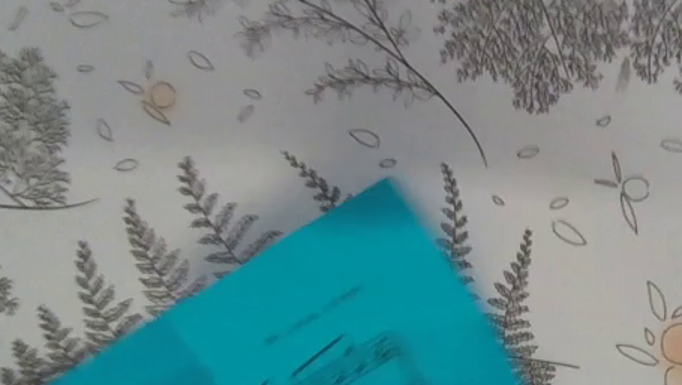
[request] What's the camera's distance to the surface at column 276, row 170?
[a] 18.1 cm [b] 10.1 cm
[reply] [a] 18.1 cm
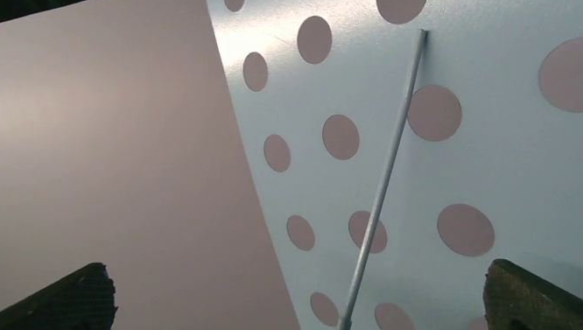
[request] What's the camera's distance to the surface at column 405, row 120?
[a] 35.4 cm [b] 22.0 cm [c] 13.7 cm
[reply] [c] 13.7 cm
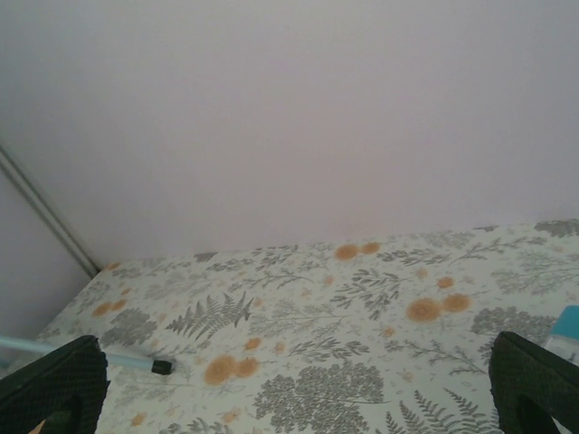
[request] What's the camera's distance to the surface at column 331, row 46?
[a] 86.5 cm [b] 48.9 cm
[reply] [b] 48.9 cm
